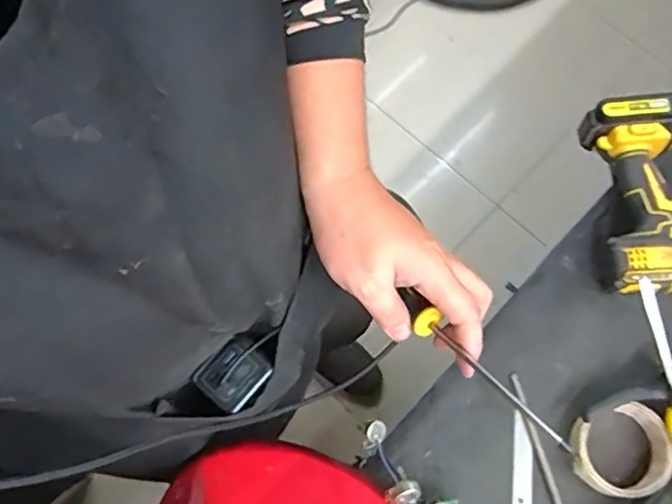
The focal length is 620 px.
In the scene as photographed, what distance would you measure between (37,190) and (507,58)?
5.312 ft

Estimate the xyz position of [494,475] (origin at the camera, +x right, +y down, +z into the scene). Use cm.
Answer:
(15.9, 22.2, 59.5)

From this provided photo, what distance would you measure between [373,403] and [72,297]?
1.13m

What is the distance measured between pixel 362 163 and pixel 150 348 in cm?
19.2

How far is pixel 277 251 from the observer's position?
16.35 inches

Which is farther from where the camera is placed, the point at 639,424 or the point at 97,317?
the point at 639,424

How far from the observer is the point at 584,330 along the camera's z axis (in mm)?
628

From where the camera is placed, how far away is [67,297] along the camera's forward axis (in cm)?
28.4

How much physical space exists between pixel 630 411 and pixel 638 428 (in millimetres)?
19

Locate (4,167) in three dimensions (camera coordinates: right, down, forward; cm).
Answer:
(-9.0, -2.3, 17.8)

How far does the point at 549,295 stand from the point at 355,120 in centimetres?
32.9

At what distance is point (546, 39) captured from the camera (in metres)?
1.63

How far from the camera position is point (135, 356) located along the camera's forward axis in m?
0.37

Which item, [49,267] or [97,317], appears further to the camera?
[97,317]

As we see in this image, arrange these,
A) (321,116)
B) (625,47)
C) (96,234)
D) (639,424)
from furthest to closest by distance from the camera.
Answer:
(625,47)
(639,424)
(321,116)
(96,234)

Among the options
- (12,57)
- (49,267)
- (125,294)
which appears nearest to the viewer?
(12,57)

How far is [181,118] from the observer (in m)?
0.26

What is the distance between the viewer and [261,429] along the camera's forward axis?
1.967 ft

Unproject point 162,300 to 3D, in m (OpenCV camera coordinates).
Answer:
(-0.087, 0.025, 0.321)

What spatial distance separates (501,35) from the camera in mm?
1657

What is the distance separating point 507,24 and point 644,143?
3.774ft

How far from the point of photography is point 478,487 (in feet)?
1.95
